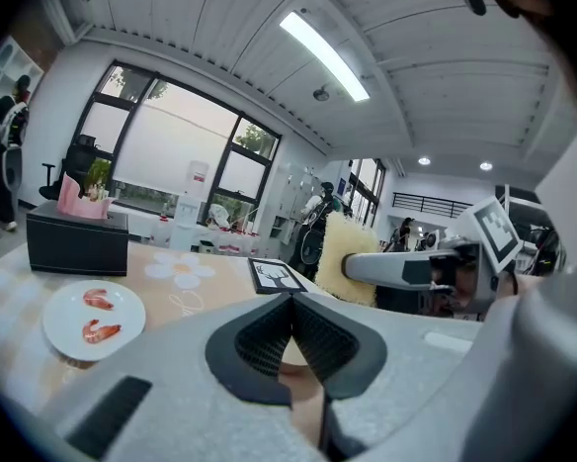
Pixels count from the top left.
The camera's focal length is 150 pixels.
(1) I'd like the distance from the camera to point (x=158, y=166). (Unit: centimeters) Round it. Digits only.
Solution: 181
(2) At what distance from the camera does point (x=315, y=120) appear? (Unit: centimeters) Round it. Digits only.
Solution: 249
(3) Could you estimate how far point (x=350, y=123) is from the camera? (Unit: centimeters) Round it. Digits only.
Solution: 225
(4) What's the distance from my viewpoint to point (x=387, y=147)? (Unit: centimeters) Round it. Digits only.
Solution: 230
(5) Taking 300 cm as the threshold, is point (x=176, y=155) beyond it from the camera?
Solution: no
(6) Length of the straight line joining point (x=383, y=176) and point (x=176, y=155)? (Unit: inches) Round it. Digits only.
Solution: 240
